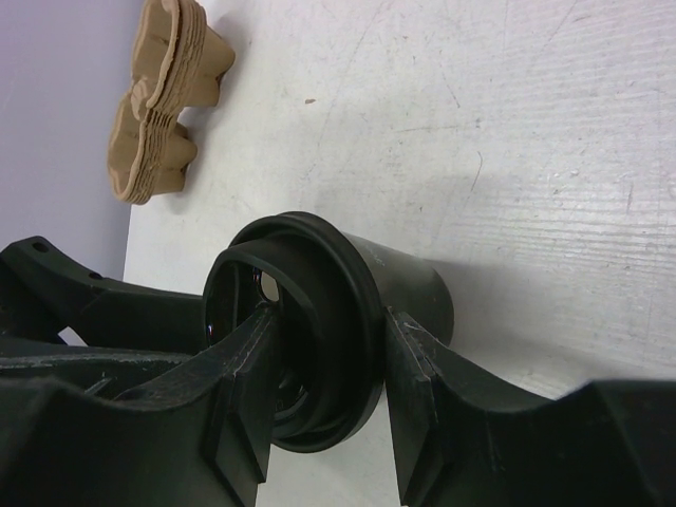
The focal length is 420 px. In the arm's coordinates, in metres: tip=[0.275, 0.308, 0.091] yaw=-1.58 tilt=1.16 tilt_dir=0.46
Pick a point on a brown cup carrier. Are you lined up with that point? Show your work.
Brown cup carrier: pixel (182, 58)
Where the gripper would land if lowered straight down: (327, 304)
Offset right in the picture: about -0.232 m
Offset up in the picture: about 0.206 m
Picture right, in the arm's axes = (cos(yaw), sin(yaw)) = (cos(-1.58), sin(-1.58)) = (-0.009, -1.000)
Picture up, in the arm's axes = (-sin(yaw), cos(yaw)) = (1.000, -0.009)
Move = offset right * picture right + offset up * picture up = -0.232 * (-0.009, -1.000) + 0.206 * (1.000, -0.009) = (0.208, 0.230) m
New position = tip + move = (0.275, 0.308) + (0.208, 0.230) = (0.483, 0.538) m
Length of the move = sqrt(0.208^2 + 0.230^2) = 0.310 m
Lined up (within 0.02 m)? 0.310 >= 0.02, so no
